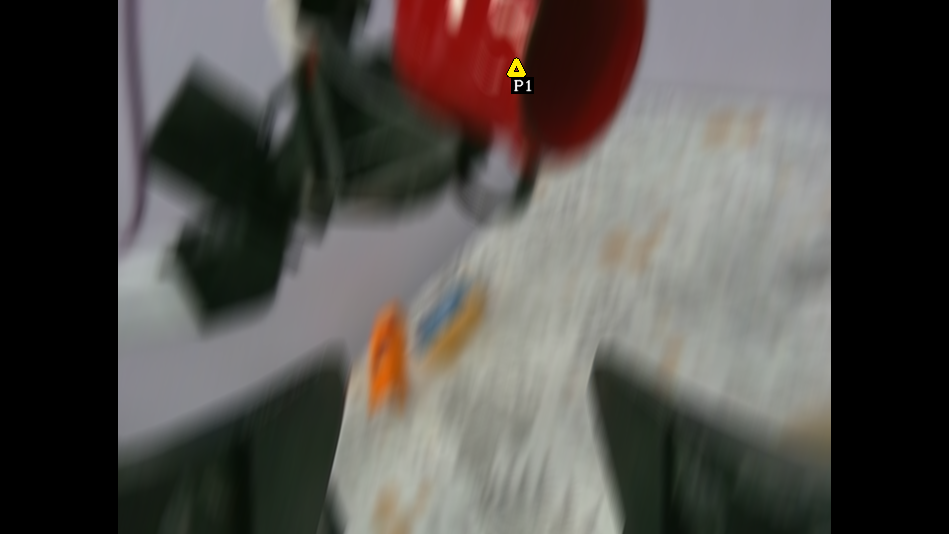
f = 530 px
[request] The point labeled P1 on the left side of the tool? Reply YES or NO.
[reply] NO
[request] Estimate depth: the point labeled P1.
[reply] approx. 19.2 cm
